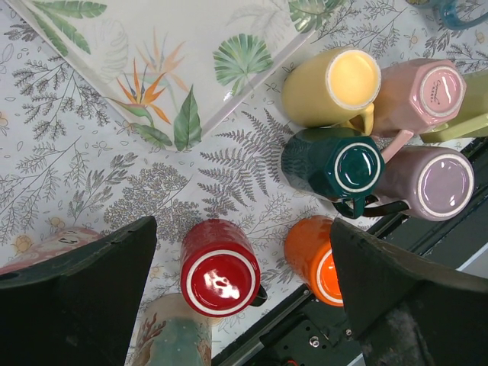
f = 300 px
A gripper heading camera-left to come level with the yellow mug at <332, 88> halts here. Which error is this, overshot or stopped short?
overshot
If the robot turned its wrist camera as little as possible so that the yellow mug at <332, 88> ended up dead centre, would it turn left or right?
right
